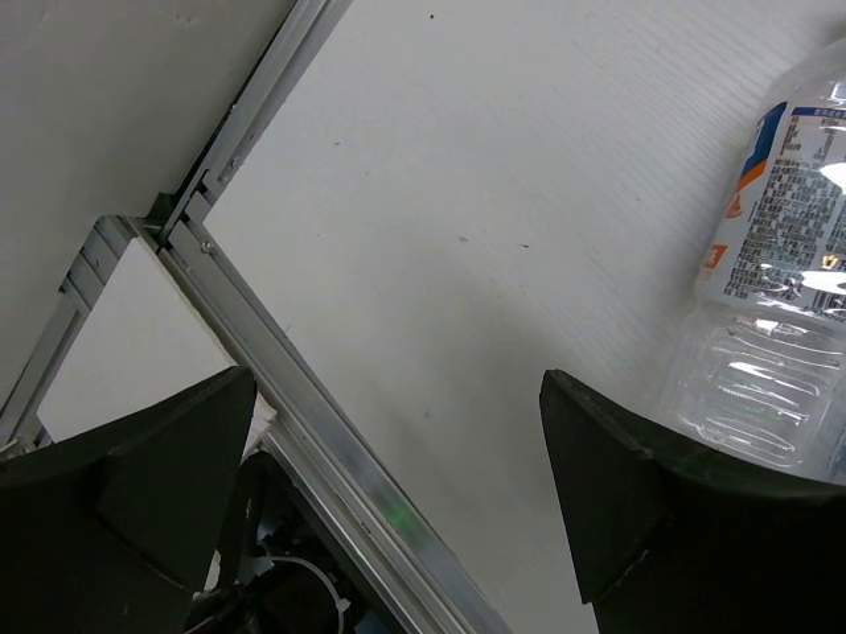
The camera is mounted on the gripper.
- Along the gripper's pointing direction, how far is the fingertip plane from the labelled bottle? A rough figure will do. Don't use digits.
- Two centimetres.
- Which way should the end effector shift to line up with the labelled bottle, left or right?
- Right.
